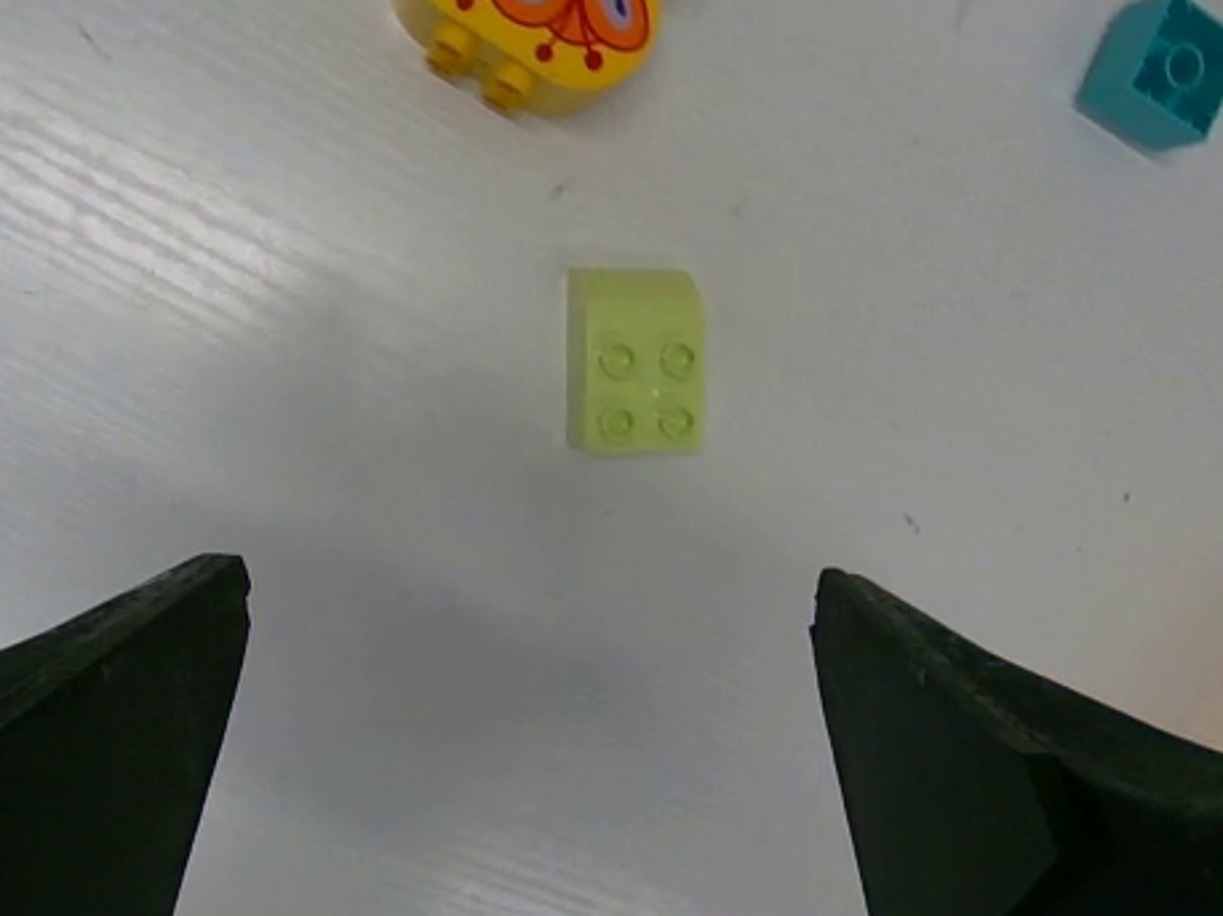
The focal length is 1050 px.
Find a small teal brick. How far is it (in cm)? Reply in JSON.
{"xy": [1168, 60], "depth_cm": 29.1}
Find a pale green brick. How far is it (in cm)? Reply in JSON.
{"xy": [634, 321], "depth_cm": 26.6}
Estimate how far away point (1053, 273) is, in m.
0.315
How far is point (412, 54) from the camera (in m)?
0.263
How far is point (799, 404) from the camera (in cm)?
30.0
